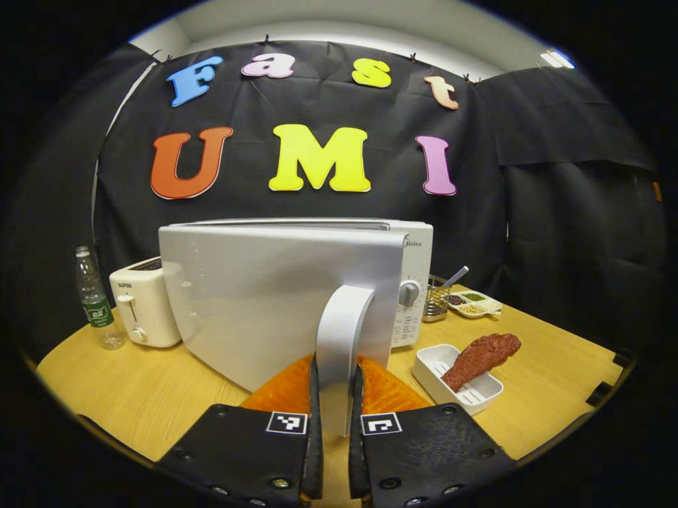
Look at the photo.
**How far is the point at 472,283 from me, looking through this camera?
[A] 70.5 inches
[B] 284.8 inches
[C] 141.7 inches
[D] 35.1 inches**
D

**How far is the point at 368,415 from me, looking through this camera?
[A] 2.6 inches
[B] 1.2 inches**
A

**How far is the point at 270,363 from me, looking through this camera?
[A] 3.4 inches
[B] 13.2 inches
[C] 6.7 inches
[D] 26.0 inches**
C

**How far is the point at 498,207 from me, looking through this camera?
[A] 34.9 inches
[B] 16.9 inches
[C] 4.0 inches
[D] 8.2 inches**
A

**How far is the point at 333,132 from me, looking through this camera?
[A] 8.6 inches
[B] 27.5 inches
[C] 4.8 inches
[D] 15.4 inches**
B

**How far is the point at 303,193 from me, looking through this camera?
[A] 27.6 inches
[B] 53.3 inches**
A

